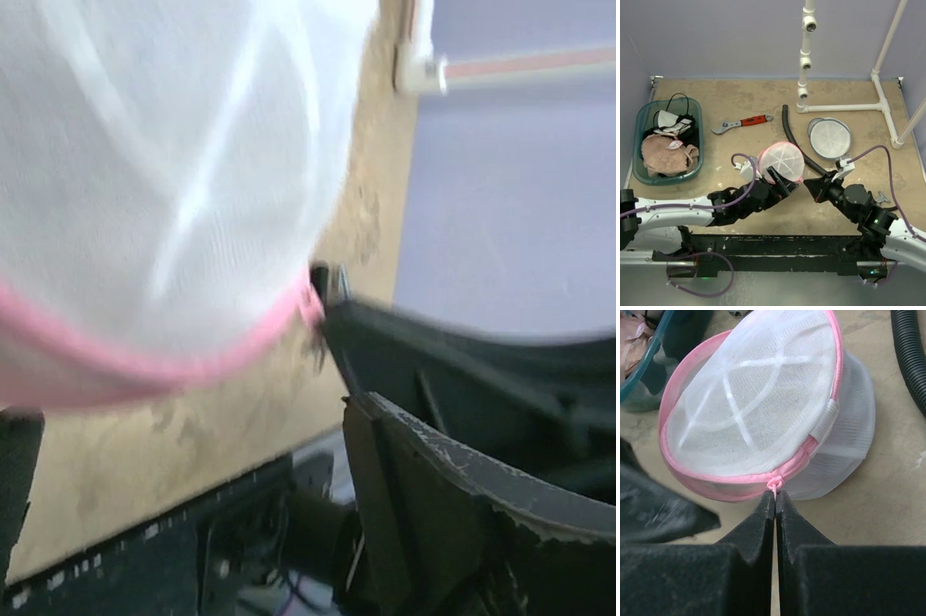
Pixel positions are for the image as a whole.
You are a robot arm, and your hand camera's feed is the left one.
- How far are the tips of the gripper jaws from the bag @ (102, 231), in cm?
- My estimate: 6.4cm.
